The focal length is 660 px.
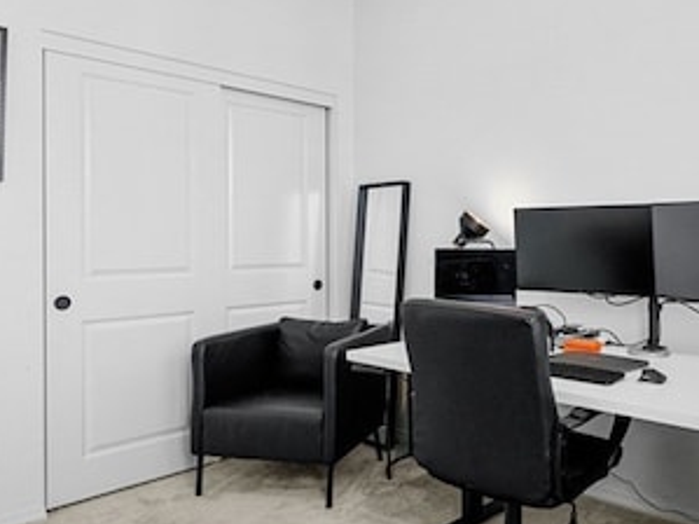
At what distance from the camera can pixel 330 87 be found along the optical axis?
4142mm

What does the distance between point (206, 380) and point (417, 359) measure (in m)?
1.60

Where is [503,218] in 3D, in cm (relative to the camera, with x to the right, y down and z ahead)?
(79, -22, 327)

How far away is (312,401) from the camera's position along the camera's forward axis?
3251mm

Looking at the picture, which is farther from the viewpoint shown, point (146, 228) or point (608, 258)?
point (146, 228)

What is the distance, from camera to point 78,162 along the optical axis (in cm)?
334

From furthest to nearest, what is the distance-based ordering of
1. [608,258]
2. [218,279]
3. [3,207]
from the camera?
1. [218,279]
2. [3,207]
3. [608,258]

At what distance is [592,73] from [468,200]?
953mm

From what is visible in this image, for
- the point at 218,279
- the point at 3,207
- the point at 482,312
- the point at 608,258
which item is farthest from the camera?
the point at 218,279

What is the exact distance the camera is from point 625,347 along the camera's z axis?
8.34 ft

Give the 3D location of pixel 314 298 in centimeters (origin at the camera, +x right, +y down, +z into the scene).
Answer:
(-18, 22, 417)

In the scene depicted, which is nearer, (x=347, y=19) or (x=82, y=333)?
(x=82, y=333)

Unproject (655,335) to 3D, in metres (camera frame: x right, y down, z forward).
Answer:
(1.20, 0.29, 2.41)

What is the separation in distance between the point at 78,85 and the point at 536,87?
211cm

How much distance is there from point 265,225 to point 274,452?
134cm

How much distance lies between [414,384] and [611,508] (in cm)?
139

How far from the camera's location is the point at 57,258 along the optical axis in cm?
329

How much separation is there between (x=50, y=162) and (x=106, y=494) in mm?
1543

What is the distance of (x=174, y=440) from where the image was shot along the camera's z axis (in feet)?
11.9

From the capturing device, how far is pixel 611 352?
243 centimetres

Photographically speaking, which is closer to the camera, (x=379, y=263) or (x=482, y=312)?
(x=482, y=312)

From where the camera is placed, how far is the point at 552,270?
2.75 m

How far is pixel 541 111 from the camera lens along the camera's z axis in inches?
120
